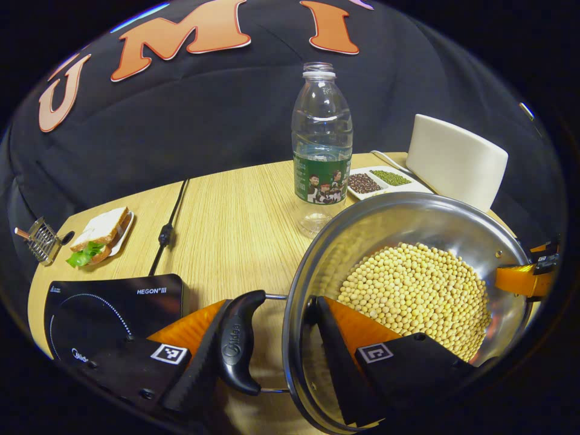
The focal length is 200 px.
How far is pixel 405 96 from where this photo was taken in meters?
0.34

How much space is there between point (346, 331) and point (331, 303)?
0.111 feet

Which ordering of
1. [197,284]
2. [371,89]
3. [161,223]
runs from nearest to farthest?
[197,284]
[161,223]
[371,89]

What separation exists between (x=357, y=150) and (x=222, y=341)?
515 mm

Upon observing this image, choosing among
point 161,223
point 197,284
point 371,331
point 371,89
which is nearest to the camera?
point 371,331

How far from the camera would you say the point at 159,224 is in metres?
0.24

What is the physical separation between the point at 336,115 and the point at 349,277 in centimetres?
15.2

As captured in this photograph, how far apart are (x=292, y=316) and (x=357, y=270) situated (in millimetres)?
93

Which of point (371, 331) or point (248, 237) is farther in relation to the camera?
point (248, 237)

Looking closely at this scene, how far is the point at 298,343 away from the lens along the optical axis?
3.30 inches

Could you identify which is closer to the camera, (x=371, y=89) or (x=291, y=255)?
(x=291, y=255)

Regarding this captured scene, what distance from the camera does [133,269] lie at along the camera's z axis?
0.17 meters

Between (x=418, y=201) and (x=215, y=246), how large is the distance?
0.22m

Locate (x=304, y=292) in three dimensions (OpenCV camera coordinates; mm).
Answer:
(9, 49, 106)

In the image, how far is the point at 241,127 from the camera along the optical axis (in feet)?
1.27

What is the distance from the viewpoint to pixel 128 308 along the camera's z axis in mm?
98

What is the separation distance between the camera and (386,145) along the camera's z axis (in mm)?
449

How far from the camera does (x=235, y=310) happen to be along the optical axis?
0.10 m

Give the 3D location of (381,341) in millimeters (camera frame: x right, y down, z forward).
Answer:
(47, 68, 68)

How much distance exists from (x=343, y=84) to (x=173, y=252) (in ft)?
1.65

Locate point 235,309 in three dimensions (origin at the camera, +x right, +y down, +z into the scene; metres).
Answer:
(-0.031, 0.062, 0.099)

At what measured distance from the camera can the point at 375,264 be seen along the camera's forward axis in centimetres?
16.5

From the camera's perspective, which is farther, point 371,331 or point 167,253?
point 167,253
